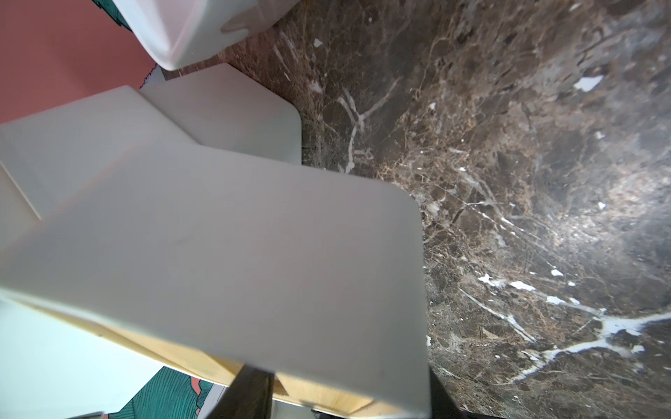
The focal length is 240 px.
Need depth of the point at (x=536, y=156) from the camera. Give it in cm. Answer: 12.9 cm
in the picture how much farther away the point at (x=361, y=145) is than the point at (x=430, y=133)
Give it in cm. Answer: 4.5 cm
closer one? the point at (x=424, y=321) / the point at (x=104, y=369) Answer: the point at (x=424, y=321)
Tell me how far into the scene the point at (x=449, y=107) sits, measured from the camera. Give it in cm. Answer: 14.3 cm
